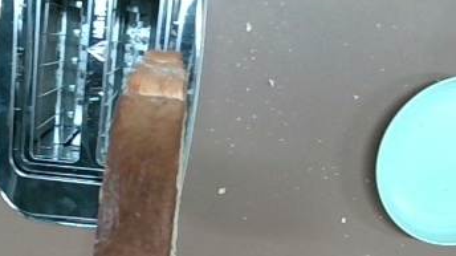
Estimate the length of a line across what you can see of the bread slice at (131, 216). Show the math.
True size ≈ 1.8 cm
Edges: (99, 214), (177, 219)
Size in pixels = √((177 - 99)² + (219 - 214)²) = 78 px
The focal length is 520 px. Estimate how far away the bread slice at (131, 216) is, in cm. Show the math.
Depth = focal length · true size / size in pixels = 520 · 1.8 / 78 = 12.0 cm
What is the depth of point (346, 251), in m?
0.619
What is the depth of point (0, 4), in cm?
37.1
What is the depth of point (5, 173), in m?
0.396
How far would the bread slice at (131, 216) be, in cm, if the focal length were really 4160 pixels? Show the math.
Depth = focal length · true size / size in pixels = 4160 · 1.8 / 78 = 96.0 cm
